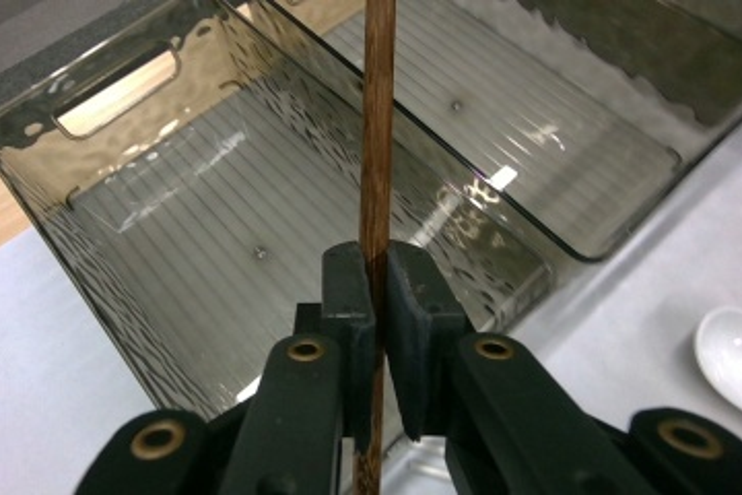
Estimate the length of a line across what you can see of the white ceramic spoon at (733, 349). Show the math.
True size ≈ 4.7 cm
Edge pixels: (733, 308), (733, 403)
Size in the image = 403 - 308 = 95 px
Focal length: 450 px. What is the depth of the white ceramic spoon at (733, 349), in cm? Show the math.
Distance = focal length · true size / size in the image = 450 · 4.7 / 95 = 22.3 cm
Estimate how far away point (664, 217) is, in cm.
26.9
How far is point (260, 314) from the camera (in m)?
0.260
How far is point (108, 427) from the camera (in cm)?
24.2
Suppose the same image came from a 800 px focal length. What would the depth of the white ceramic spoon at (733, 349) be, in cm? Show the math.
Distance = focal length · true size / size in the image = 800 · 4.7 / 95 = 39.6 cm
